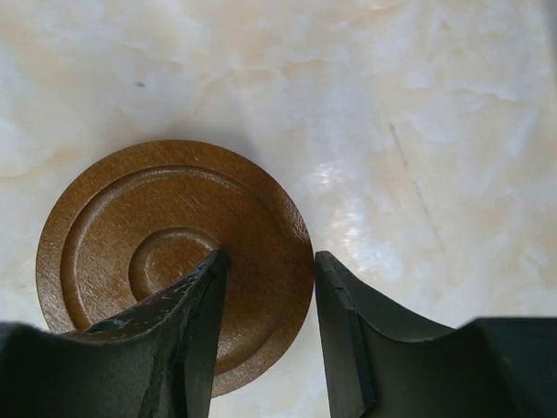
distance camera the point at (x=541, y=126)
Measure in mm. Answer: 165mm
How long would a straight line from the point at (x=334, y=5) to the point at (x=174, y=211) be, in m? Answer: 0.107m
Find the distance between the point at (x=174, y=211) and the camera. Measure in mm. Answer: 144mm
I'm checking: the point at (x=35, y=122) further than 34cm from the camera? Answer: no
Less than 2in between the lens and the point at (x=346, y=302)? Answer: no
